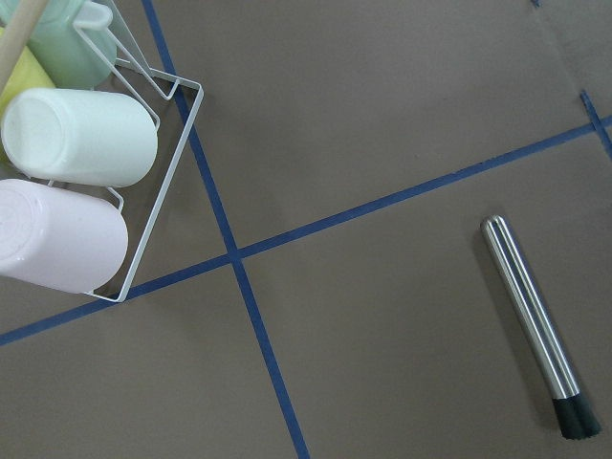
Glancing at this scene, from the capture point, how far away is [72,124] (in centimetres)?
28.0

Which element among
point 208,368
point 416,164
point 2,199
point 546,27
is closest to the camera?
point 2,199

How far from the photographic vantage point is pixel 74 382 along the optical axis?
400 millimetres

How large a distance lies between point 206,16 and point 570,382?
0.505 m

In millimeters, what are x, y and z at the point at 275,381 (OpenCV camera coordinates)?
(-28, 136, 407)

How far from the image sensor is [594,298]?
429mm

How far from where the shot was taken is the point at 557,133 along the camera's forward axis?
460 millimetres

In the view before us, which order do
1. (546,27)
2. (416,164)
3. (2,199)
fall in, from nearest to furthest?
1. (2,199)
2. (416,164)
3. (546,27)

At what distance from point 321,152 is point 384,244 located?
0.112 metres

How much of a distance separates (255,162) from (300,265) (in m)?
0.113

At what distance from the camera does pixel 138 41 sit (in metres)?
0.464

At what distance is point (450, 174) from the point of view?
448 mm

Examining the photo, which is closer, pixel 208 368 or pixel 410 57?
pixel 208 368

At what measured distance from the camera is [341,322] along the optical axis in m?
0.418

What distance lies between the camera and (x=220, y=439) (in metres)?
0.395

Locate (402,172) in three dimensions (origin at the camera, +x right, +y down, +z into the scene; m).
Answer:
(0.096, -0.060, 0.447)

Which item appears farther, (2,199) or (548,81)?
(548,81)

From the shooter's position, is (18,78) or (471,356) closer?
(18,78)

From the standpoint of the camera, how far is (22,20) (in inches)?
10.63

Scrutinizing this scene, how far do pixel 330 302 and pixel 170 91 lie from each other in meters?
0.264

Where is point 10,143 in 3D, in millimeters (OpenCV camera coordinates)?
(-188, -56, 281)

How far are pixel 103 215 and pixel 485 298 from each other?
1.125ft

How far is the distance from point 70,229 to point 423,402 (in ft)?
1.068
